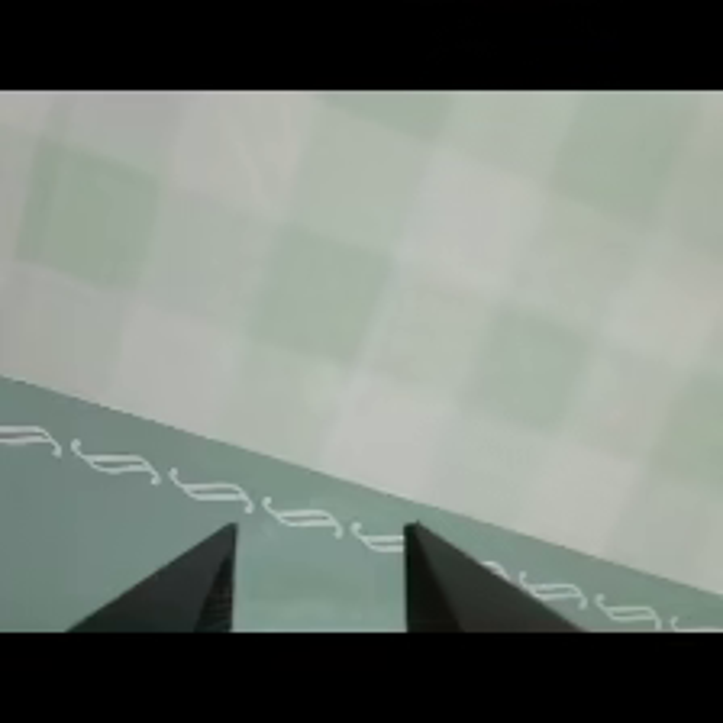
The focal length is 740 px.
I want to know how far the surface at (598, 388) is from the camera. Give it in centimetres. approximately 29.2 cm
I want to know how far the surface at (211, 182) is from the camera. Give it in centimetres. approximately 25.6 cm
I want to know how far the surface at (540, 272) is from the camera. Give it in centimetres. approximately 27.6 cm
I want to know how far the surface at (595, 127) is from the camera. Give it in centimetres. approximately 26.2 cm
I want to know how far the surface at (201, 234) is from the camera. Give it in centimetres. approximately 26.1 cm
